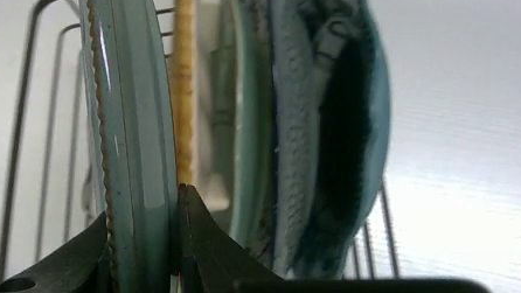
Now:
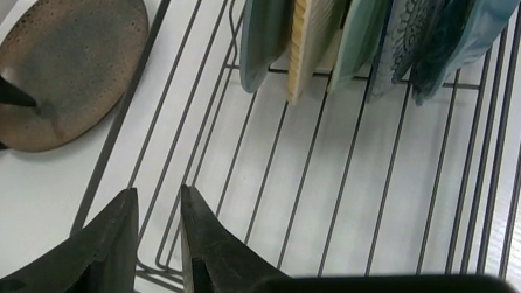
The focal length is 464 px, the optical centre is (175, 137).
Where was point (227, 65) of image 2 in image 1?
hidden
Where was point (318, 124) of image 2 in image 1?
hidden
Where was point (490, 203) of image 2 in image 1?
out of view
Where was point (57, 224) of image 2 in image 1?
out of view
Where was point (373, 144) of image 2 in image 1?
out of view
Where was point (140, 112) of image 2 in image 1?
out of view
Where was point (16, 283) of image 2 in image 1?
on the gripper
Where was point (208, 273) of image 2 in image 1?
on the gripper
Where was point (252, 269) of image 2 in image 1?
on the gripper
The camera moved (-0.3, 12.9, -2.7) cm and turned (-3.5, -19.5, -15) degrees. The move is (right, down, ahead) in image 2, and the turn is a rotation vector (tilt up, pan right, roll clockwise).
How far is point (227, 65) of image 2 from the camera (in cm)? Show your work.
Match in image 1: hidden, so can't triangulate
Depth by eye ≈ 45.4 cm
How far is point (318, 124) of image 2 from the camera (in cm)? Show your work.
Match in image 1: hidden, so can't triangulate
Depth by eye ≈ 38.0 cm
